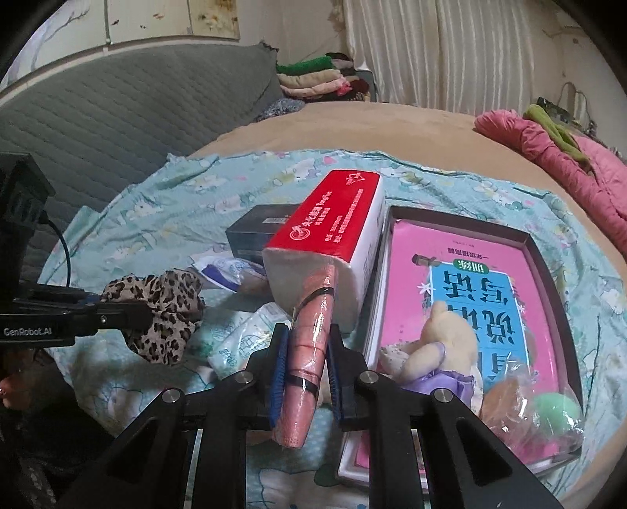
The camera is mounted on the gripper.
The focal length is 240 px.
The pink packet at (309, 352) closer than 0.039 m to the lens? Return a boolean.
false

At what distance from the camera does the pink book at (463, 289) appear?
0.219 m

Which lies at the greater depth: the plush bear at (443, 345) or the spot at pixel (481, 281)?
the spot at pixel (481, 281)

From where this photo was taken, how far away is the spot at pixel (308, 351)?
0.094 m

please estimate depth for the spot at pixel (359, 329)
0.210 m

